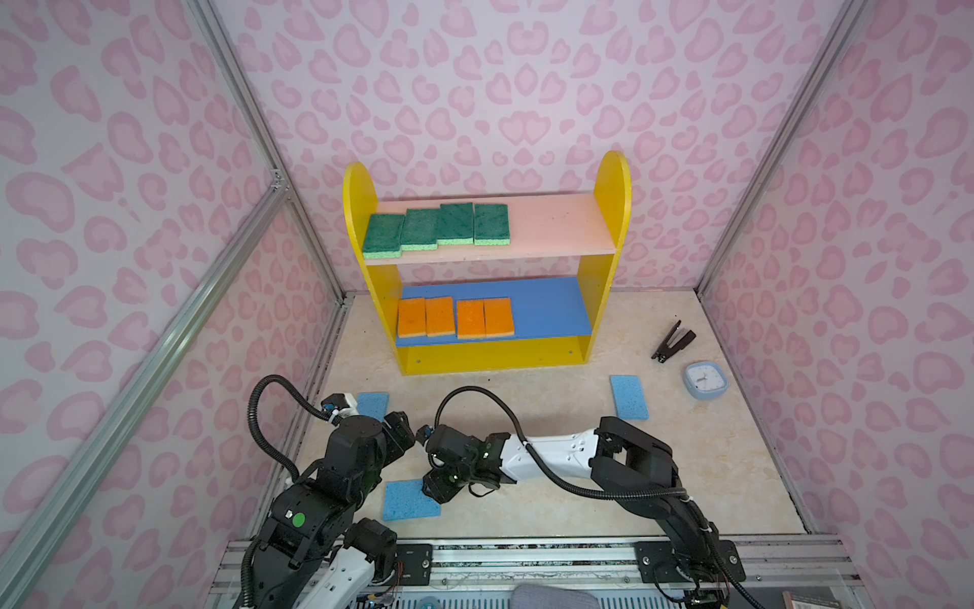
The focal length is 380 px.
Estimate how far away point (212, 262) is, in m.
0.742
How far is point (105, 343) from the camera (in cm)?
55.0
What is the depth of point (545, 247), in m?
0.747
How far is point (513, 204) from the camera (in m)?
0.823
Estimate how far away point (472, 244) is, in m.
0.747
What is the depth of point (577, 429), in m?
0.937
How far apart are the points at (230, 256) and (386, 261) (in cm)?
32.0
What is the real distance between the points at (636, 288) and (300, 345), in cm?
104.4
